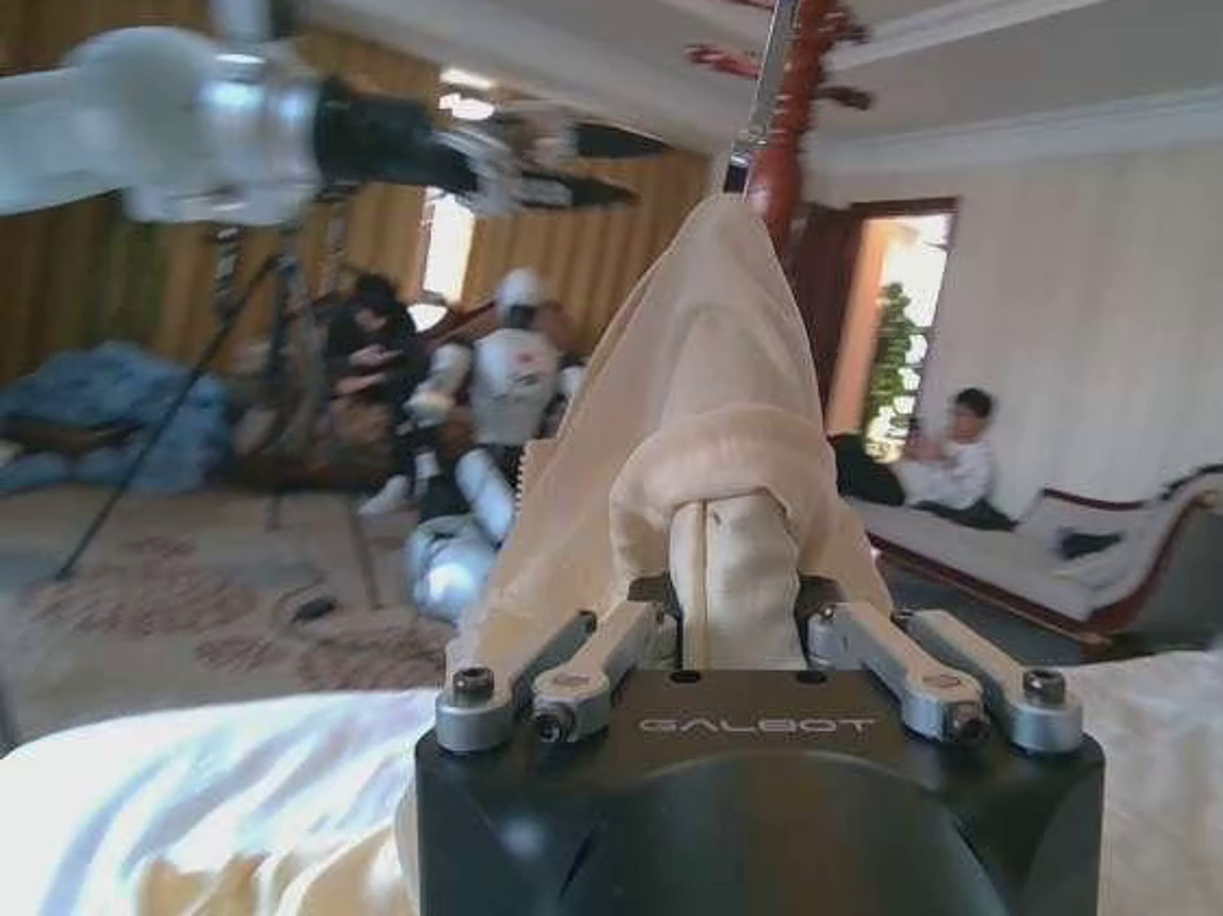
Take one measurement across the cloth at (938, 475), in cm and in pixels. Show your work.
Real span ≈ 49.5 cm
Edges: (897, 475), (993, 475)
Span in pixels = 993 − 897 = 96 px
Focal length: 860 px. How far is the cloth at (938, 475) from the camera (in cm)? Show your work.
Distance from the camera = focal length × real span / span in pixels = 860 × 49.5 / 96 = 443.4 cm
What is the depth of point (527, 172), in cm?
45.7
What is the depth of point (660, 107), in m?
4.992
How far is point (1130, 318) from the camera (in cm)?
388.4
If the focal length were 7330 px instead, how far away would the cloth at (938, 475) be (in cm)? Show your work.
Distance from the camera = focal length × real span / span in pixels = 7330 × 49.5 / 96 = 3779.5 cm
